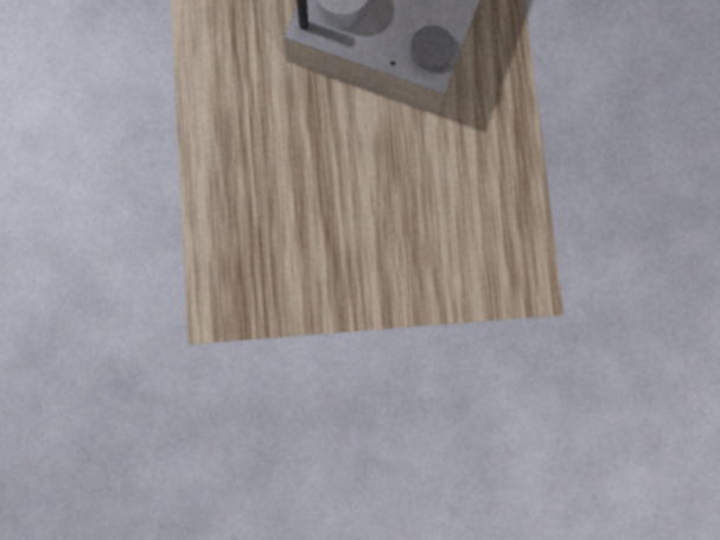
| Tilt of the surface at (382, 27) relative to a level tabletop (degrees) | 0 |
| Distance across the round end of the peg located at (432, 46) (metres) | 0.040 |
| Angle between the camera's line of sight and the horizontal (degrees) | 81 |
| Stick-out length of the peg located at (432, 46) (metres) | 0.009 |
